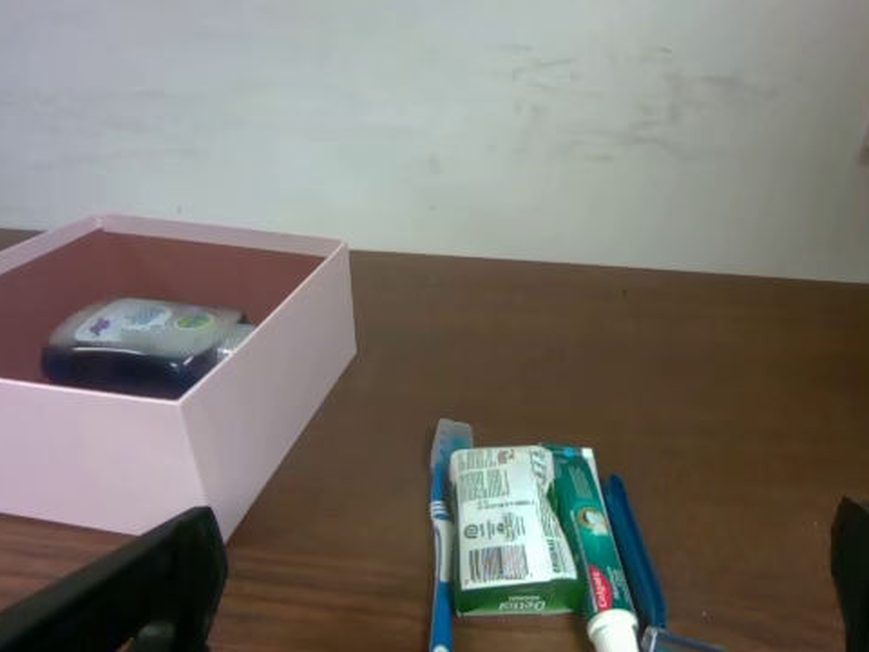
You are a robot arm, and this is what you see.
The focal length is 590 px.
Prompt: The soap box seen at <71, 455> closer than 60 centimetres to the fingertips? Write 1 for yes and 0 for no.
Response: 1

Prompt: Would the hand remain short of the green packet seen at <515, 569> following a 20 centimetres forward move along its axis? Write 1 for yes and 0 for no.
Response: 0

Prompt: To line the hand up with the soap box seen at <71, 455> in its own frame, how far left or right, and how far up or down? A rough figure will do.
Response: The sideways and vertical offset from the gripper's axis to the soap box seen at <71, 455> is 19 centimetres to the left and 9 centimetres down.

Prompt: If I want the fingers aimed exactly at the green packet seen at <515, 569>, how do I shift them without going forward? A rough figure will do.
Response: Roughly 0 centimetres to the right and 13 centimetres down.

